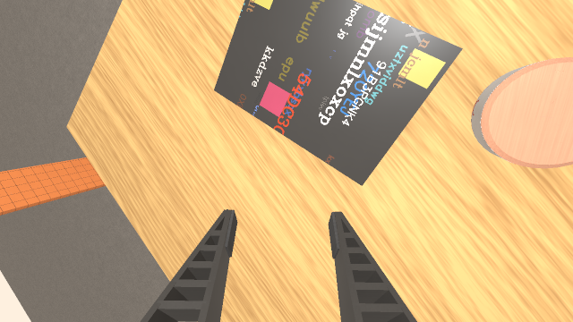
- What's the range from the camera to the point at (305, 57)? In cm, please.
= 24.5
- As seen in the photo, which lies farther from the camera: the point at (410, 207) or the point at (166, 187)?
= point at (166, 187)
- How much greater is the camera distance to the point at (481, 161) than to the can seen at (528, 114)? In cm, please.
= 4.7
- Which of the book seen at (332, 76) or the point at (401, 258) is the shorter distance from the camera?
= book seen at (332, 76)
